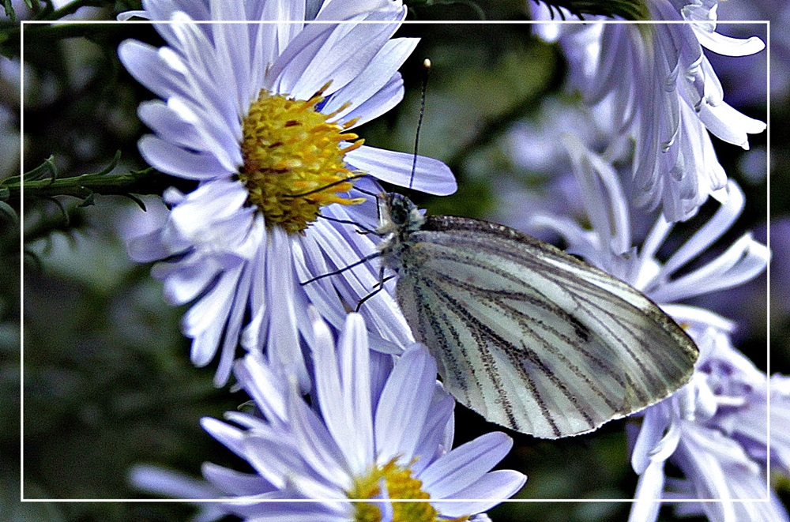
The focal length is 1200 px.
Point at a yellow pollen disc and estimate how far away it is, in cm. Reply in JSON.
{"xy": [295, 159], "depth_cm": 8.9}
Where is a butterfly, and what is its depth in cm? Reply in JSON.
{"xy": [529, 324], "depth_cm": 9.3}
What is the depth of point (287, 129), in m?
0.090
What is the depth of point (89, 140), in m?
0.093
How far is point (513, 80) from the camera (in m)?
0.096
